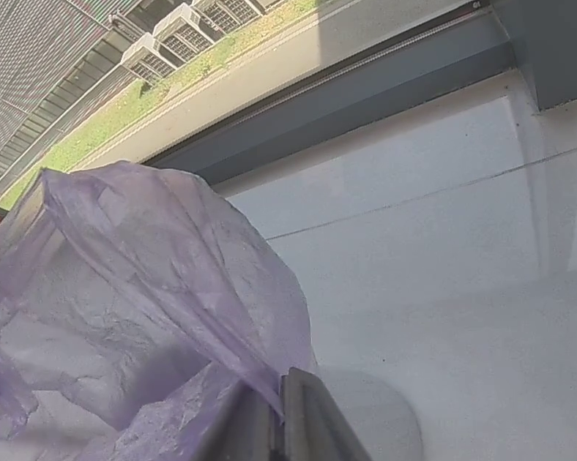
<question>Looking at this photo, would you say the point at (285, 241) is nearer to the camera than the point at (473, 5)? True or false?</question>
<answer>false</answer>
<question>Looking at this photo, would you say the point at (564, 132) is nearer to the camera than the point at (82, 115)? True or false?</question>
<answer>true</answer>
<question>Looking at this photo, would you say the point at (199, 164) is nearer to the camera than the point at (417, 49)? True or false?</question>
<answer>false</answer>
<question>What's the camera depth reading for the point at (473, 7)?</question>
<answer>41.6 cm, roughly.</answer>
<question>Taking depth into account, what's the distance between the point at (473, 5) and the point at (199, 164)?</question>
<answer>They're about 50.8 cm apart.</answer>
